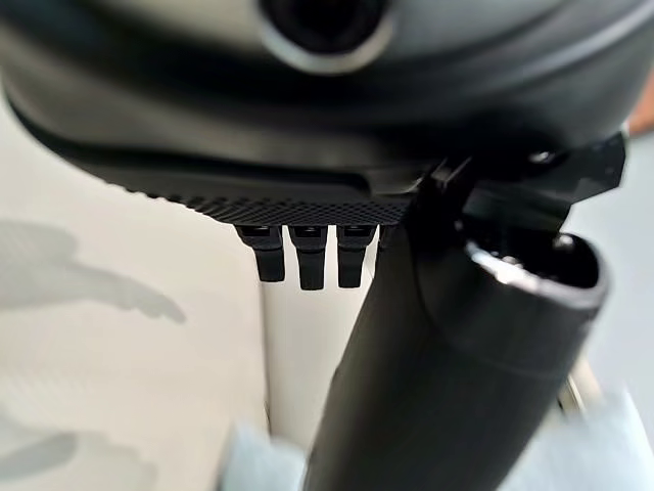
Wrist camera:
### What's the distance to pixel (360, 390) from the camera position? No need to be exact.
roughly 0.09 meters

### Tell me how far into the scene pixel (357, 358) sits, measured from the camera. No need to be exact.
roughly 0.09 meters

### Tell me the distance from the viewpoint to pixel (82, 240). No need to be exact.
roughly 0.24 meters

